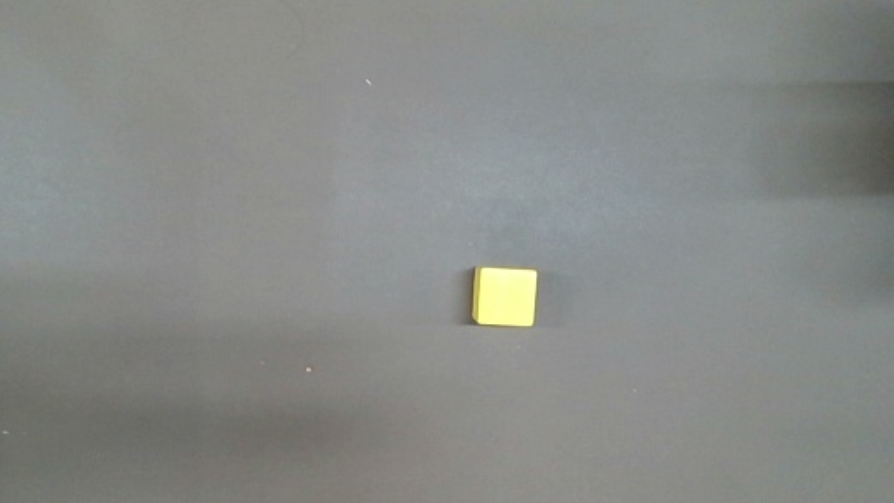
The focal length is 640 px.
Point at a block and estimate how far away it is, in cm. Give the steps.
Position in the image: (505, 297)
Endpoints: (472, 297), (537, 297)
Size in pixels = 537 − 472 = 65 px
Real size ≈ 5.6 cm
Depth = focal length × real size ÷ size in pixels = 640 × 5.6 ÷ 65 = 55.1 cm
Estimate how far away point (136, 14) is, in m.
0.591
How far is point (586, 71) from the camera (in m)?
0.586
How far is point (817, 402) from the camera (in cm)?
61.2
